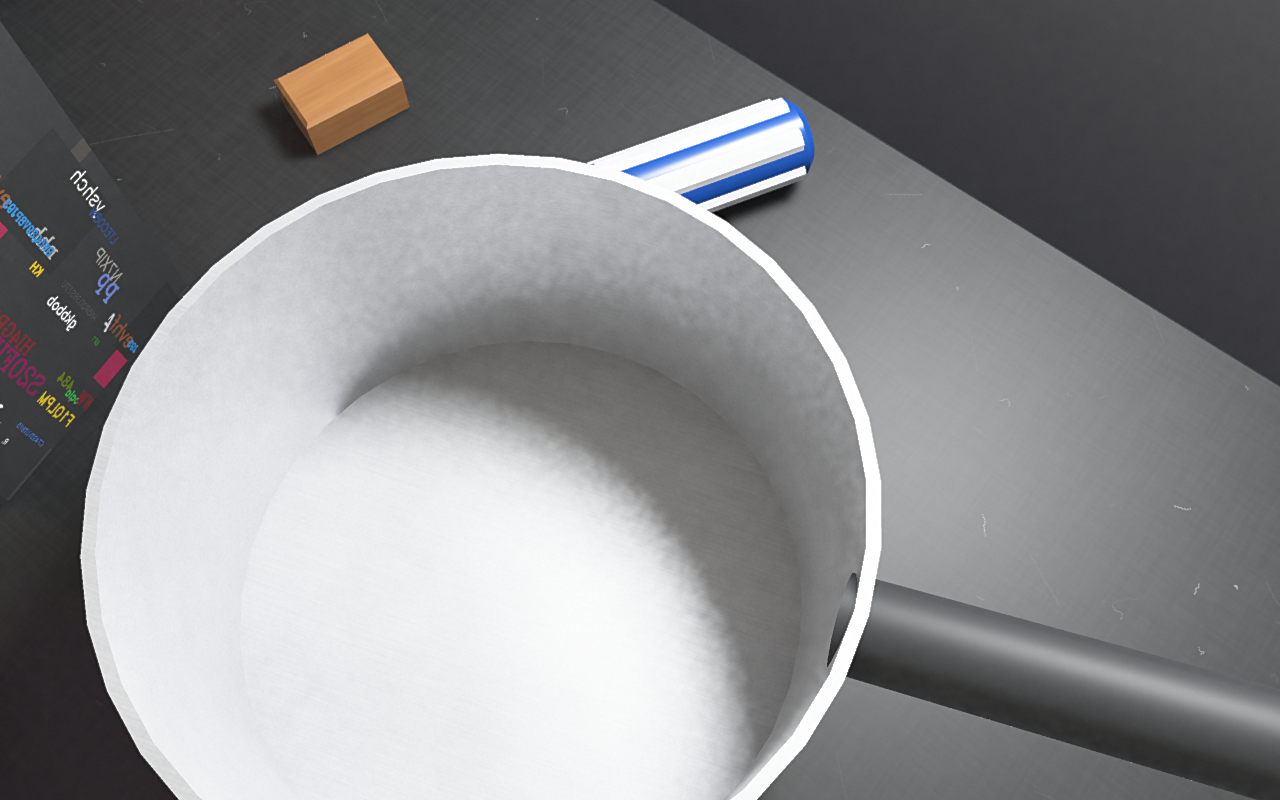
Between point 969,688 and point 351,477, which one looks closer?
point 969,688

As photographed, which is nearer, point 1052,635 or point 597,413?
point 1052,635

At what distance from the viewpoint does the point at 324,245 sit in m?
0.296

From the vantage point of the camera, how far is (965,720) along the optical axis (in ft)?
1.082

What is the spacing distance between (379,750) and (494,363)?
0.387 feet

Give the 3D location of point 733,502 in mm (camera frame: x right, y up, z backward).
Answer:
(27, -30, -350)

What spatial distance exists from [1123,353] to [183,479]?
0.278 metres

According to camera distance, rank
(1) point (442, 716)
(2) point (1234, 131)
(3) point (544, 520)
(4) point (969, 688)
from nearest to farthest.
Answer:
(4) point (969, 688)
(1) point (442, 716)
(3) point (544, 520)
(2) point (1234, 131)

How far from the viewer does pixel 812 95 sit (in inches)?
29.05

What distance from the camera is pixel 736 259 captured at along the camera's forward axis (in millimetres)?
285

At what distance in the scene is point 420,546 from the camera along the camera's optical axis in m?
0.345

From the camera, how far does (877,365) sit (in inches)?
14.67

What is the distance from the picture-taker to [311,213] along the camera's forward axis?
0.931 feet

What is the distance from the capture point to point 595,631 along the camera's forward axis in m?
0.335

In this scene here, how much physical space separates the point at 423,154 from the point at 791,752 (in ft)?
0.819

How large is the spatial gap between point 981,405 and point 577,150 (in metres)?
0.157

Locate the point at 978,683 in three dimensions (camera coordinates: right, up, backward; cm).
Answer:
(6.7, -5.6, -23.8)
